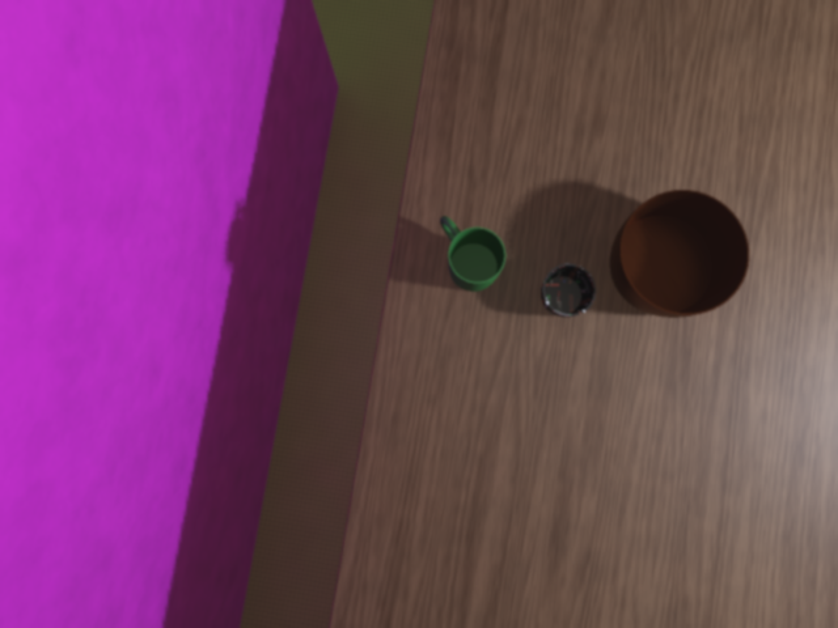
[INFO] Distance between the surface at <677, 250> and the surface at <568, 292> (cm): 15.9
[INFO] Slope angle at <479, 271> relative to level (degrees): 0
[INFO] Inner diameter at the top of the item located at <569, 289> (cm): 6.3
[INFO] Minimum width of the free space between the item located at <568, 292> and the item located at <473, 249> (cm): 5.7
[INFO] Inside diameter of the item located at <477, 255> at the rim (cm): 6.8
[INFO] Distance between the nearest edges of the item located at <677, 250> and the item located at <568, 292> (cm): 3.0
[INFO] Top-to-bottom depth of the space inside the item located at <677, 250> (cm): 8.3
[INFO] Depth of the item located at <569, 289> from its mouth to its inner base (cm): 5.1
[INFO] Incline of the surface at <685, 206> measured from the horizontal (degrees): 84
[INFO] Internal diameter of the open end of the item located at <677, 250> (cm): 15.4
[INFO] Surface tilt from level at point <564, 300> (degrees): 0
